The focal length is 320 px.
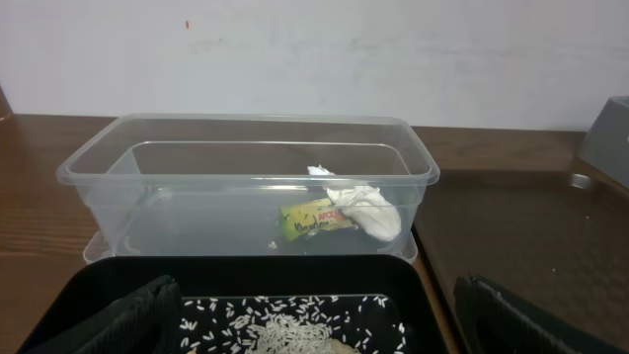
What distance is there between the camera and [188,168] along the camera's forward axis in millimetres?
386

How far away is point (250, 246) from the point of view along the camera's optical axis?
302mm

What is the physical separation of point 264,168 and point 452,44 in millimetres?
389

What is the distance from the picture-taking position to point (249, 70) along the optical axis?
551 mm

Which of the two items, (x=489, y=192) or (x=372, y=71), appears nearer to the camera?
(x=489, y=192)

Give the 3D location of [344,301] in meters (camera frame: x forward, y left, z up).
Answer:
(0.273, -0.025, -0.106)

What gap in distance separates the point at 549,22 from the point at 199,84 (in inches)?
23.43

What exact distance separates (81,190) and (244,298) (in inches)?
6.18

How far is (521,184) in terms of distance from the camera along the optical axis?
448 mm

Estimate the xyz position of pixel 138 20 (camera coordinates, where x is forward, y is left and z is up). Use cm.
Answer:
(50.8, 28.1, 24.9)

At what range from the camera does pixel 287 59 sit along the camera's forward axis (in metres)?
0.544

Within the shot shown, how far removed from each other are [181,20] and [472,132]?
0.543 m

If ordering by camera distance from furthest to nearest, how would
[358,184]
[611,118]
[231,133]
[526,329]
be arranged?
[611,118] > [231,133] > [358,184] > [526,329]

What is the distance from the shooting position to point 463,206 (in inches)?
15.65

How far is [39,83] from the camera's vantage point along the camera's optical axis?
559mm

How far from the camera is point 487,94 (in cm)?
58.0

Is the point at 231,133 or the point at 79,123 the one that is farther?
the point at 79,123

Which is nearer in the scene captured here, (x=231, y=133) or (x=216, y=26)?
(x=231, y=133)

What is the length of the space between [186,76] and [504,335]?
1.938ft

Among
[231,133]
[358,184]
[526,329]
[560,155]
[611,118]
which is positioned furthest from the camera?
[560,155]

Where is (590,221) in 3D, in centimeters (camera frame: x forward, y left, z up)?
(38.2, -33.4, -5.3)

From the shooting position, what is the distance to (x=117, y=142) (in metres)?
0.320

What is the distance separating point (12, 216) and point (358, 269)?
0.385m
